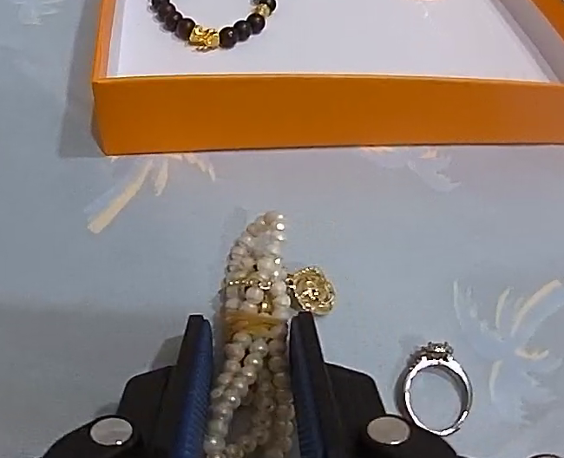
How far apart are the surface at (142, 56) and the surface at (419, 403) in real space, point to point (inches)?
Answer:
6.1 inches
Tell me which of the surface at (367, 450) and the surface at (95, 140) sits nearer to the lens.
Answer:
The surface at (367, 450)
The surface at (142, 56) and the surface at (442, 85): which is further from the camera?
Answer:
The surface at (142, 56)
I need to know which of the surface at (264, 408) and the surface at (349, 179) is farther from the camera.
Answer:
The surface at (349, 179)
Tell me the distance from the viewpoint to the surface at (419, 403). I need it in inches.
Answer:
5.1 inches
